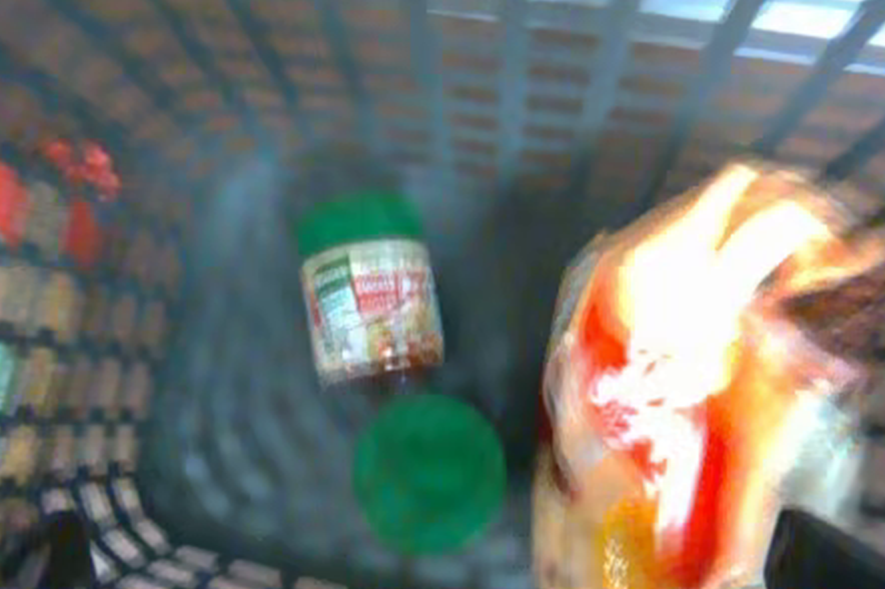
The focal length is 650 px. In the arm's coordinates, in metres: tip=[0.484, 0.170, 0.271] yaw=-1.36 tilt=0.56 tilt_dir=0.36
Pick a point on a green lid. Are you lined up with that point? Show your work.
Green lid: at (427, 457)
Going straight down, the gripper lands at: (479, 441)
Gap right in the picture ≈ -0.022 m
Gap up in the picture ≈ -0.008 m
Picture right, in the arm's axes = (cos(yaw), sin(yaw)) = (cos(-1.36), sin(-1.36)) = (0.209, -0.978)
Picture up, in the arm's axes = (-sin(yaw), cos(yaw)) = (0.978, 0.209)
Move = gap right * picture right + gap up * picture up = -0.022 * (0.209, -0.978) + (-0.008) * (0.978, 0.209) = (-0.012, 0.020) m
Goal = tip + move = (0.484, 0.170) + (-0.012, 0.020) = (0.472, 0.190) m
Length of the move = sqrt((-0.012)^2 + 0.020^2) = 0.023 m
Lined up (within 0.02 m)? 0.023 >= 0.02, so no
